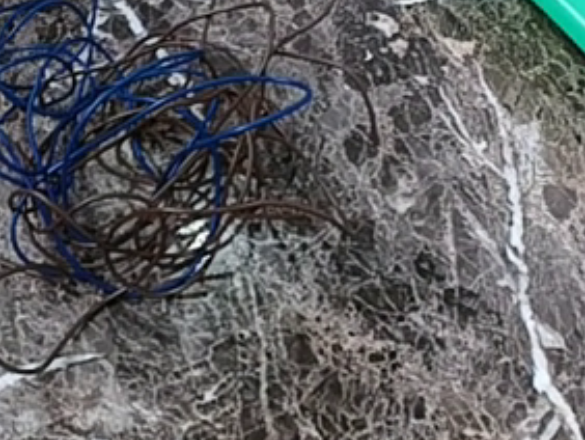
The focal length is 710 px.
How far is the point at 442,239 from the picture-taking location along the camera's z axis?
0.26 metres

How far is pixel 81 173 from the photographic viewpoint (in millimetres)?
262

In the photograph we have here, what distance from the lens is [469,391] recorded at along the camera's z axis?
23.5cm

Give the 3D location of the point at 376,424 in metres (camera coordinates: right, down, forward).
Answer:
(0.028, 0.067, 0.227)

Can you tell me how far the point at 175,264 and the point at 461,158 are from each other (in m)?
0.12

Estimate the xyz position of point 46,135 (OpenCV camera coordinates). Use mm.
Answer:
(-96, -33, 266)

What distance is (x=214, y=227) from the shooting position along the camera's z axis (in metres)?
0.25

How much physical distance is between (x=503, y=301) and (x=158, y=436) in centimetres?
13.0

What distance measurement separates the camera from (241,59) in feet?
0.97

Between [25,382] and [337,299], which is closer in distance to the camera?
[25,382]

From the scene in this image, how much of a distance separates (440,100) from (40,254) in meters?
0.17

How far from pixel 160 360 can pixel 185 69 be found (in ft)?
0.41

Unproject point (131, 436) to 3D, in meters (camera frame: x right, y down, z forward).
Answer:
(-0.050, 0.070, 0.217)

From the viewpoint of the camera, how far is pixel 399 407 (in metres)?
0.23

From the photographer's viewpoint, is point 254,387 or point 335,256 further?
point 335,256

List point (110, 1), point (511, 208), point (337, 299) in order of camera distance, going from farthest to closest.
point (110, 1)
point (511, 208)
point (337, 299)

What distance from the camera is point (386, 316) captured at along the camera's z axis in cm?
24.5

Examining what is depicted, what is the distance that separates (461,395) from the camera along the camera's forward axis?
234 mm

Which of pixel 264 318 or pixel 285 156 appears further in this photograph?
pixel 285 156

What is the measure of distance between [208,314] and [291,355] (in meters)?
0.03

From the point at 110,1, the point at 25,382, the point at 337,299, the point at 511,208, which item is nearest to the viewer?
the point at 25,382

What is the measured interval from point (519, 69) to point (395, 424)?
0.566 feet

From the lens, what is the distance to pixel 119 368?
8.94 inches
